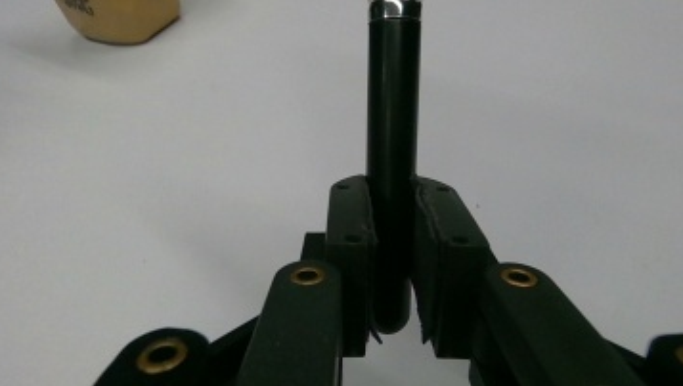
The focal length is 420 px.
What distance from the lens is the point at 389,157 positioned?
8.5 cm

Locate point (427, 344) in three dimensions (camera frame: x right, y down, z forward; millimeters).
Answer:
(29, 51, 136)

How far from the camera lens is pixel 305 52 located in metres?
0.27

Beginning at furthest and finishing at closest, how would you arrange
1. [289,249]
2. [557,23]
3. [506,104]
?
1. [557,23]
2. [506,104]
3. [289,249]

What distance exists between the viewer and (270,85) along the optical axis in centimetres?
25.0

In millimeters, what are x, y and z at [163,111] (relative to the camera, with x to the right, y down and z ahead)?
(-103, -47, 245)

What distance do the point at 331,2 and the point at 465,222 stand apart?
28.6cm

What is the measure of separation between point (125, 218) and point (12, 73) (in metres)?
0.19

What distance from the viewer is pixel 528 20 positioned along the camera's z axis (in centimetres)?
26.8

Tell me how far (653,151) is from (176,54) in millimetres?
285

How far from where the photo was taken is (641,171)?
17.4 cm

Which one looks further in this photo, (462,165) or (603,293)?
(462,165)

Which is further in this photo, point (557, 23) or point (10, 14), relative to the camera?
point (10, 14)

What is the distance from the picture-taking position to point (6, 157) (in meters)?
0.23

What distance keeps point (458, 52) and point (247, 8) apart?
0.557 ft

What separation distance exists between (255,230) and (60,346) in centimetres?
8.1

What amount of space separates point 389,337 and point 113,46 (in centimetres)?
29.0

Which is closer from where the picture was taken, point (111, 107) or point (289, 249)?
point (289, 249)

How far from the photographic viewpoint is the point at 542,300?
5.7cm

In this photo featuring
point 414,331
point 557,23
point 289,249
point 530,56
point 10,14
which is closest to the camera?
point 414,331

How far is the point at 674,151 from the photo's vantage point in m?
0.18

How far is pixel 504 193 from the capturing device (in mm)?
175

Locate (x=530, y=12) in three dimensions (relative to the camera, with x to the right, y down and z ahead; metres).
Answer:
(0.127, -0.121, 0.274)
